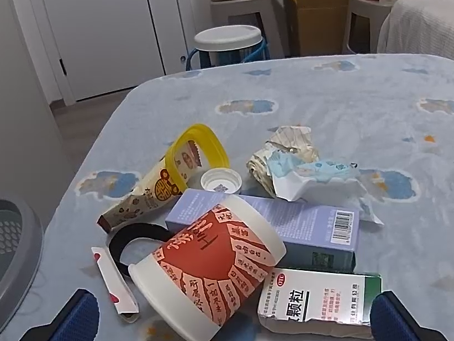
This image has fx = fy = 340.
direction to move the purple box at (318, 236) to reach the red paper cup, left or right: left
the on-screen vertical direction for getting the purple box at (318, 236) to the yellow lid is up
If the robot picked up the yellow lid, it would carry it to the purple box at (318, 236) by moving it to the right in the frame.
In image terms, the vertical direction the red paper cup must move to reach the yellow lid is up.
